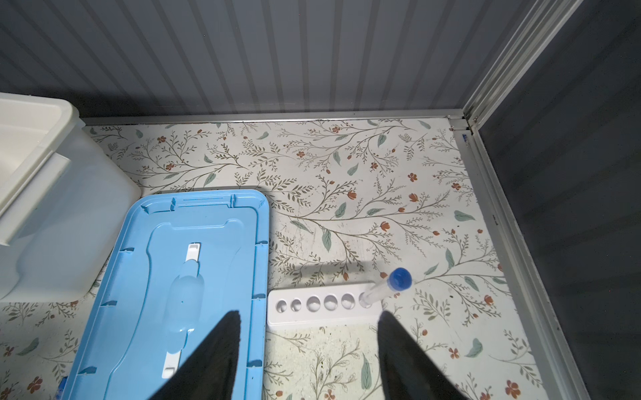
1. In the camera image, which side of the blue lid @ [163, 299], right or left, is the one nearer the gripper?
Right.
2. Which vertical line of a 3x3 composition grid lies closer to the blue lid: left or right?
Left.
